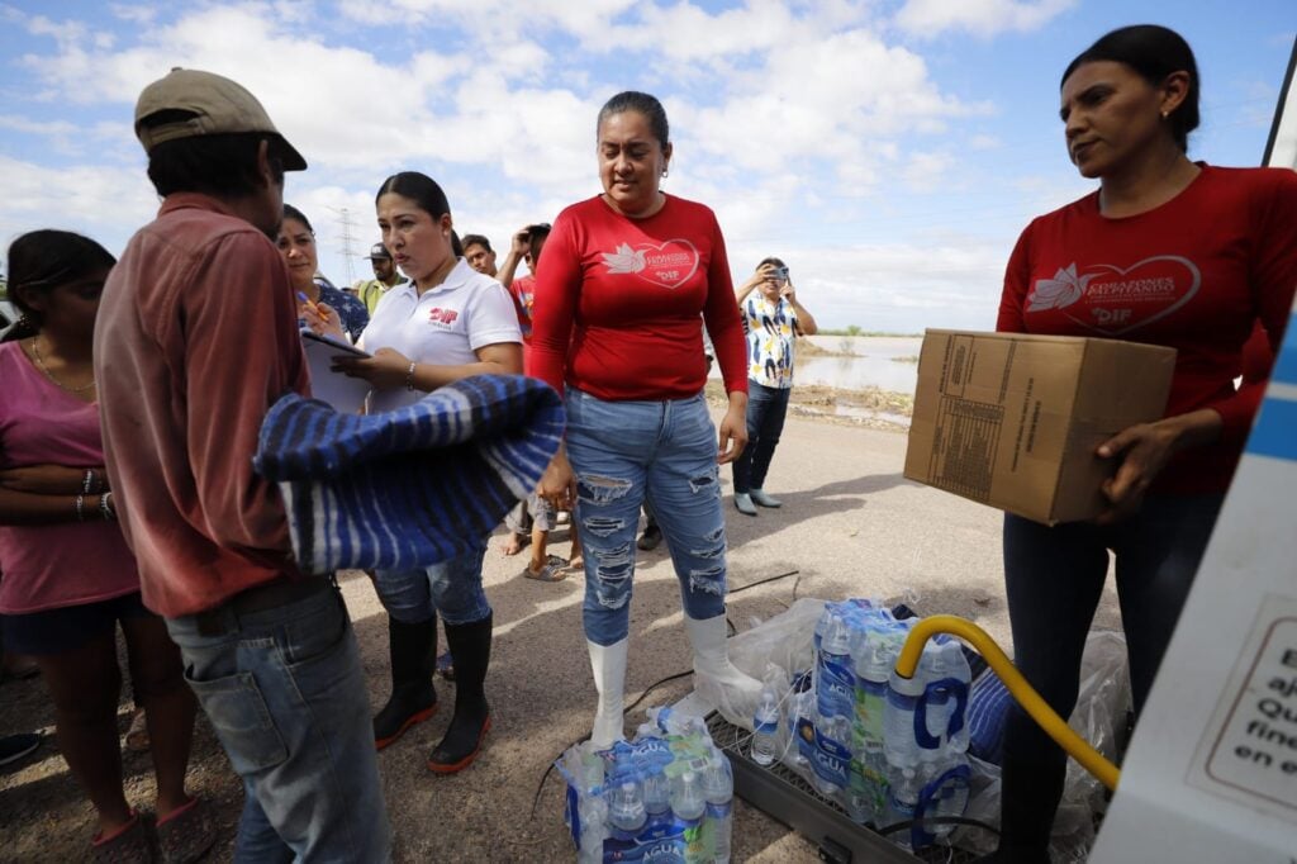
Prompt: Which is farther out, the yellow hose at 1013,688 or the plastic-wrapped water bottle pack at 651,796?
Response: The plastic-wrapped water bottle pack, I'd say.

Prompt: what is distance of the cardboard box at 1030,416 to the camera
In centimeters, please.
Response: 122.5 cm or so.

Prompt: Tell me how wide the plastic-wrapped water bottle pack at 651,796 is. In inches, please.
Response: About 13.9 in.

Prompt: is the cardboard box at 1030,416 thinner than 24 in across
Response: yes

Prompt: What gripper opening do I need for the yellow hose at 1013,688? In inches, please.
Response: Close to 1.4 in.

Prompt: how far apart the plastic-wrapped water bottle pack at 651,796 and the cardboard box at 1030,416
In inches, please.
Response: approx 44.7 in

